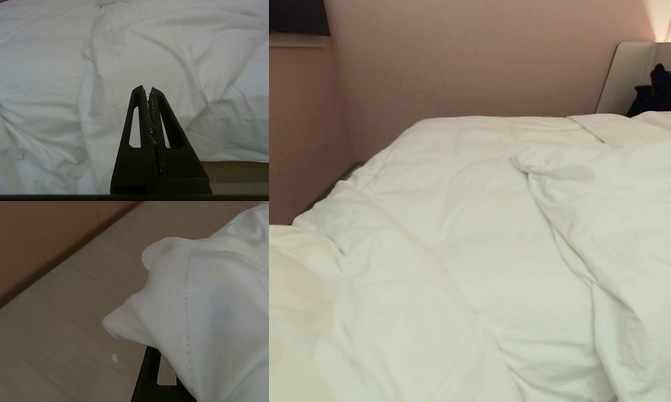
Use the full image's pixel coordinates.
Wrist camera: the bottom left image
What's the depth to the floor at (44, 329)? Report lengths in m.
1.14 meters.
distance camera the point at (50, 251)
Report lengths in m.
1.23 meters.
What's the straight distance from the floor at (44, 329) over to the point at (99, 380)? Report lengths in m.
0.28 meters.
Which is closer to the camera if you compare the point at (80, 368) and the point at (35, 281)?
The point at (80, 368).
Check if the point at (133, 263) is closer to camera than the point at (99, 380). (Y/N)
N.
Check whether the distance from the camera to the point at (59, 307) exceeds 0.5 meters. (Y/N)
Y.
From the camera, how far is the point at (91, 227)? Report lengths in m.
1.33 meters.
